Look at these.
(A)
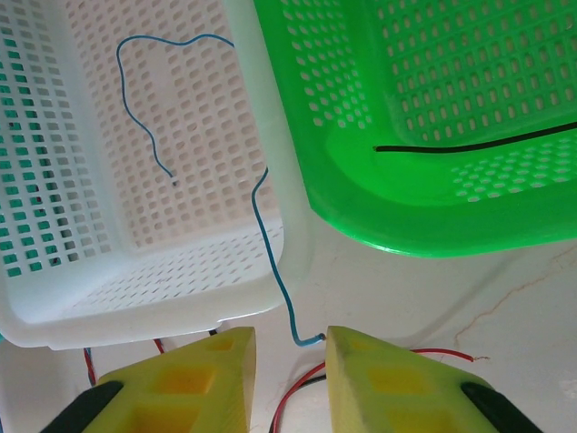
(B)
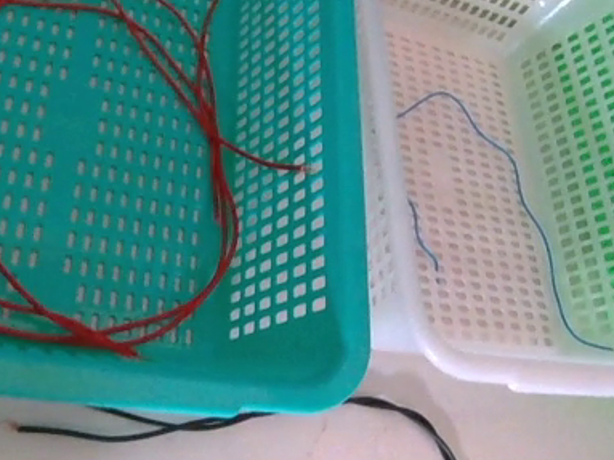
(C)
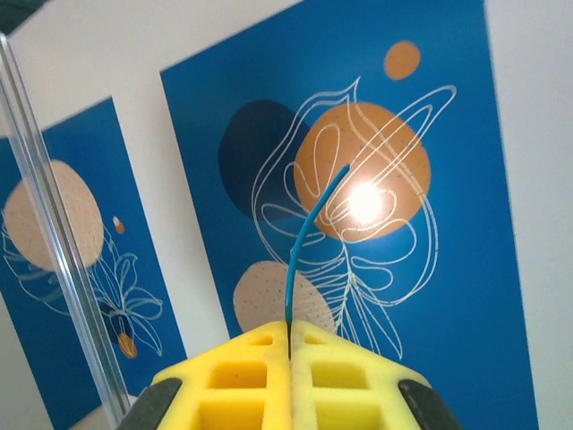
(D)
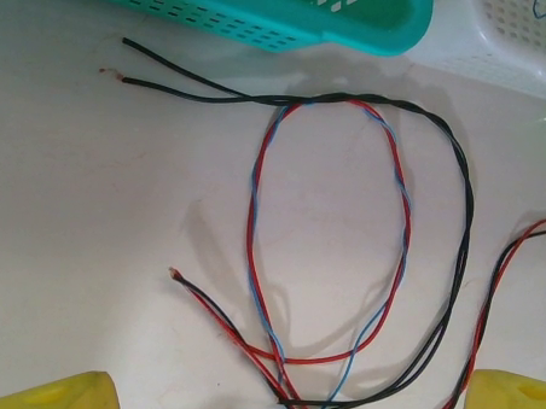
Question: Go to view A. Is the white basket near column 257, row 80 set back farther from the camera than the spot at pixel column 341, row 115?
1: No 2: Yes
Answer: 1

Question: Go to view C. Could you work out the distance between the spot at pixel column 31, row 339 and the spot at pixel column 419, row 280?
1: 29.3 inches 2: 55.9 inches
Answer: 1

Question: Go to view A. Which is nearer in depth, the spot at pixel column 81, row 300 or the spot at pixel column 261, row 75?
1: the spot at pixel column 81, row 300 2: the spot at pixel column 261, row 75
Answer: 2

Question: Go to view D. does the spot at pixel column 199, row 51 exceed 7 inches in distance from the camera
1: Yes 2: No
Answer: 1

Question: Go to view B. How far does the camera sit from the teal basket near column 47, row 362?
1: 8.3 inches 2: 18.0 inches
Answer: 1

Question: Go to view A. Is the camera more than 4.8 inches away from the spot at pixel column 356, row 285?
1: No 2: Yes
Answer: 2

